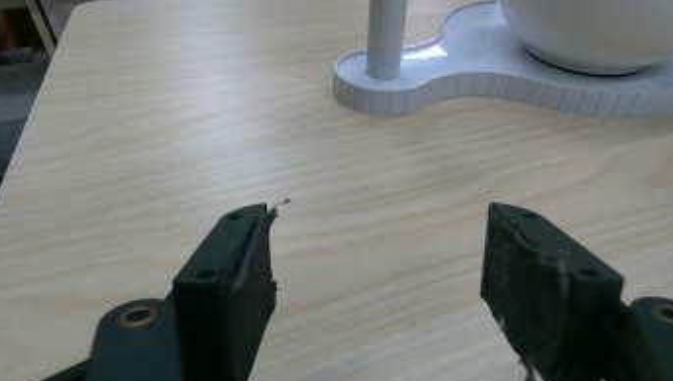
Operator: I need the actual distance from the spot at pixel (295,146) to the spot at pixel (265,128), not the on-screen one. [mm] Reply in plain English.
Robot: Between the spot at pixel (295,146) and the spot at pixel (265,128), the distance is 23 millimetres.
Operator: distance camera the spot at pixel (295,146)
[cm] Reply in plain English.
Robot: The spot at pixel (295,146) lies at roughly 21.8 centimetres from the camera.
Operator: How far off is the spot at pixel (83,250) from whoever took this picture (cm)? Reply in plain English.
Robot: The estimated depth of the spot at pixel (83,250) from the camera is 16.3 centimetres.
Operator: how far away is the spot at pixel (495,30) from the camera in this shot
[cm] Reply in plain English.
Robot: From the lens, the spot at pixel (495,30) is about 30.8 centimetres away.
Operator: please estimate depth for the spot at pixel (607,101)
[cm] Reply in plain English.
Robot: The spot at pixel (607,101) appears at a camera distance of 24.3 centimetres.
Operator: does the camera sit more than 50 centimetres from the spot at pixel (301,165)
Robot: no
